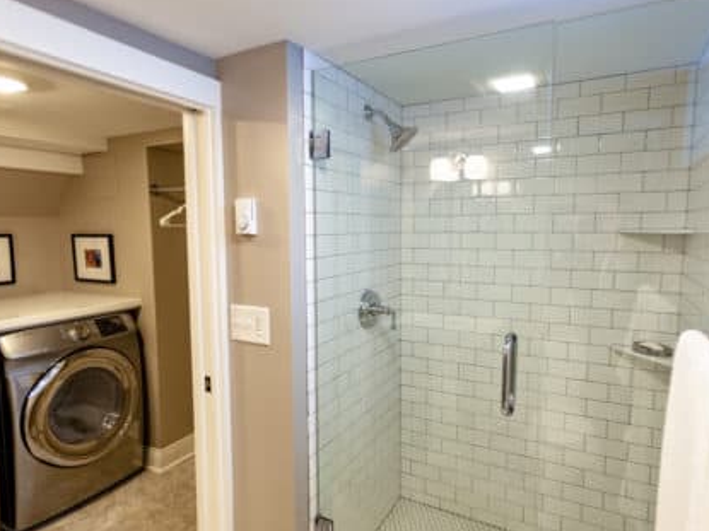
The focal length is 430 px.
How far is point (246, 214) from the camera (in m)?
1.601
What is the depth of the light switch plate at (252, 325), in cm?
166.4
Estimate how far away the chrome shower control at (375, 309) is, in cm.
217.6
